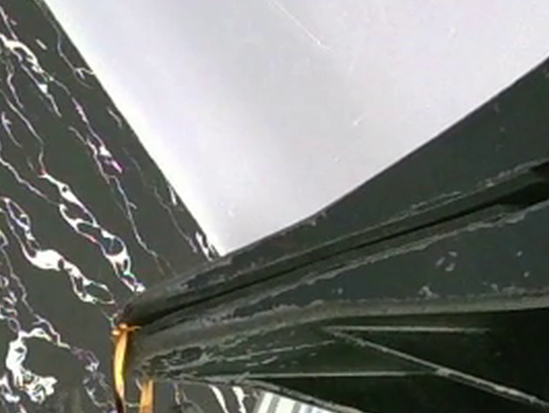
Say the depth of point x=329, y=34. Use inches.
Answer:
26.8 in
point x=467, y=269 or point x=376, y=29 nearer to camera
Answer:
Point x=467, y=269
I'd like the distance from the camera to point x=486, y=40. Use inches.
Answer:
26.0 in
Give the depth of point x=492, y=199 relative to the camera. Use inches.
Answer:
5.3 in
